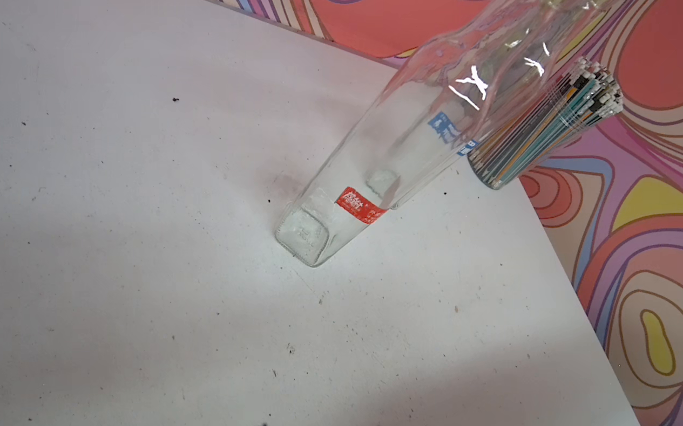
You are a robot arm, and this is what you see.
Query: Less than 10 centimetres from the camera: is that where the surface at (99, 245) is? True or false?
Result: False
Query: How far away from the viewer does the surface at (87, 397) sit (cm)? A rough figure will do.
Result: 20 centimetres
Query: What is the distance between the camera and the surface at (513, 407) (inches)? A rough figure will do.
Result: 16 inches
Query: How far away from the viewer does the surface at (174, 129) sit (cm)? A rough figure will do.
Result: 33 centimetres
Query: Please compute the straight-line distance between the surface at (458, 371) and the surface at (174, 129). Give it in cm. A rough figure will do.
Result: 36 centimetres
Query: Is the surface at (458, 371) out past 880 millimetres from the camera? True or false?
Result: False
